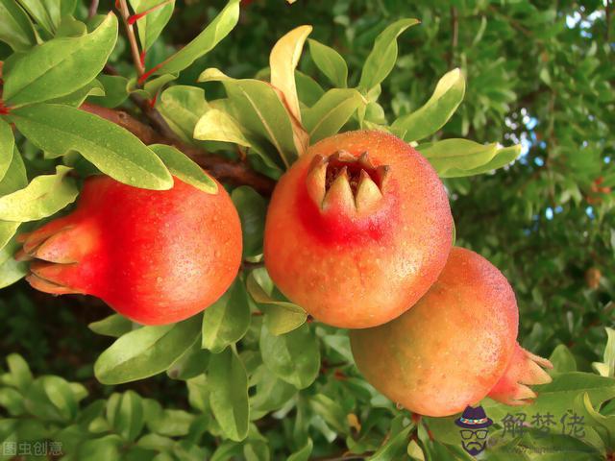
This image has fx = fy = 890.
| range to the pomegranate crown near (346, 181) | 31.7 cm |
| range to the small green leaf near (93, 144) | 30.5 cm |
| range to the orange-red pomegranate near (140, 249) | 32.2 cm |
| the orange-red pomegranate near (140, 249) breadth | 4.9 cm |
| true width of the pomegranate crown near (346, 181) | 2.9 cm |
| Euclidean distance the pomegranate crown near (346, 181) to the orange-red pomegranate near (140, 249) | 7.8 cm |
